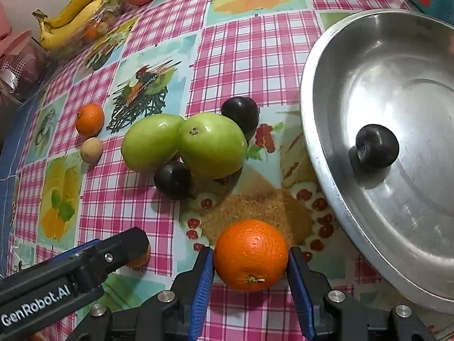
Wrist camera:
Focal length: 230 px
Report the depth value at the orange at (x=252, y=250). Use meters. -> About 0.104m.
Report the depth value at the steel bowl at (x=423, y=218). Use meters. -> About 0.118m.
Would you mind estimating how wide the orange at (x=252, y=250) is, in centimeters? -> 3.7cm wide.
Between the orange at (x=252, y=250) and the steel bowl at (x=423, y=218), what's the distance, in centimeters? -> 11.3cm
